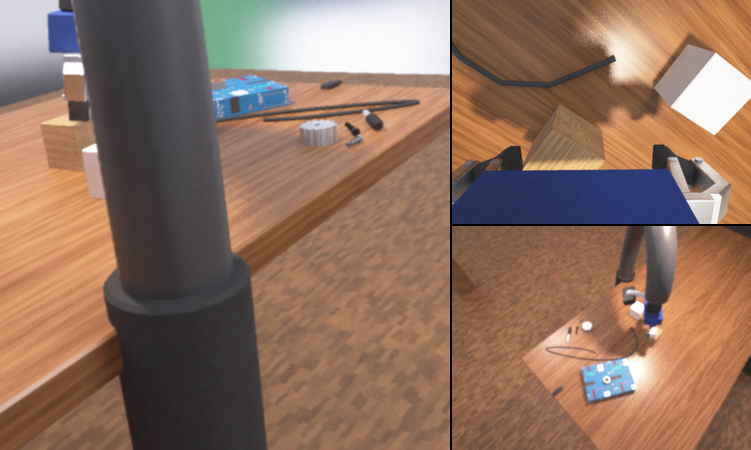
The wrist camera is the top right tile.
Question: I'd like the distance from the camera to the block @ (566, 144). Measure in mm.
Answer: 159

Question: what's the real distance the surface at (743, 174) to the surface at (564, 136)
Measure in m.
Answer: 0.215

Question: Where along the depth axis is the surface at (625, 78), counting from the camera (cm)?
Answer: 19.0

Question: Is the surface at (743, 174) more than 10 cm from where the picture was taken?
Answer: Yep

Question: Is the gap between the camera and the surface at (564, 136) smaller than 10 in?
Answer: Yep

